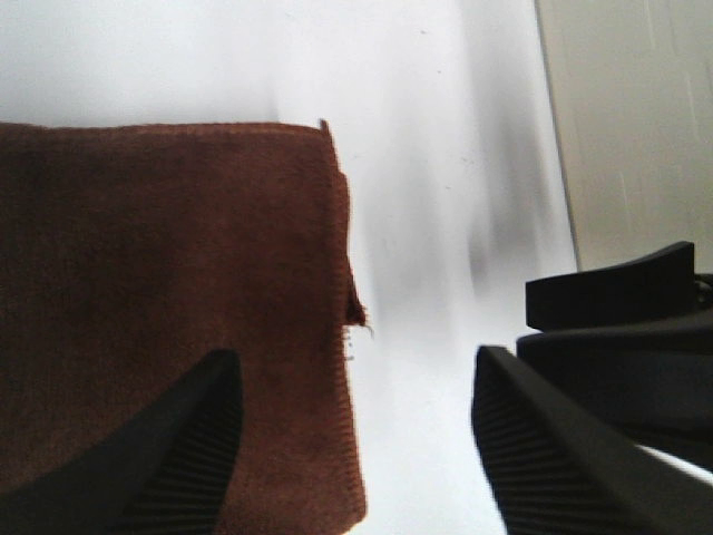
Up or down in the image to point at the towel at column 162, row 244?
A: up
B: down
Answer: A
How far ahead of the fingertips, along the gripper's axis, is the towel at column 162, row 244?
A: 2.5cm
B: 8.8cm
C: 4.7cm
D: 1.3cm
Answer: C
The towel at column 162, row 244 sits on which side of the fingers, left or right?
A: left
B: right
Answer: A
